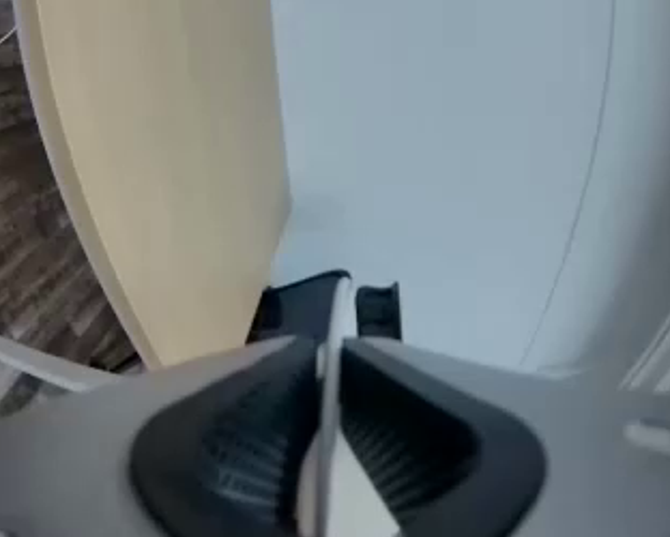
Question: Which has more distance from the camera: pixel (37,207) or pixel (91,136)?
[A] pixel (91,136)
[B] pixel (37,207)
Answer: B

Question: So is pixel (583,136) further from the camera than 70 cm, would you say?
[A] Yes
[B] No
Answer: A

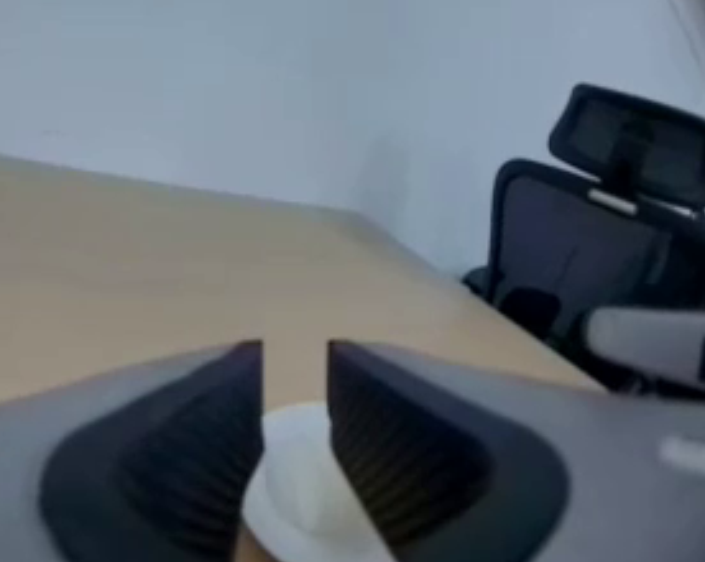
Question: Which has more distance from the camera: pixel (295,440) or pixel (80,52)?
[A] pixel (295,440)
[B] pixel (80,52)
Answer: B

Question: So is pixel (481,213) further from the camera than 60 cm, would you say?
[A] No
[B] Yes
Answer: B

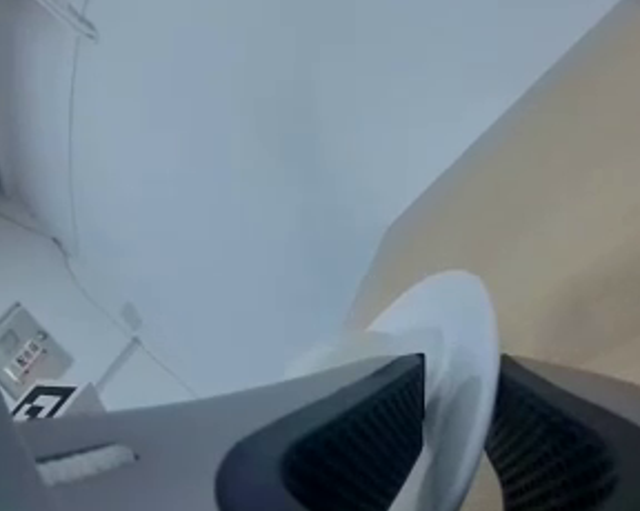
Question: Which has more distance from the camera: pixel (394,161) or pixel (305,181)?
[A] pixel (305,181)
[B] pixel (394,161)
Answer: A

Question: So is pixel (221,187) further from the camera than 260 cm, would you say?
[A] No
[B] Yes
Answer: A

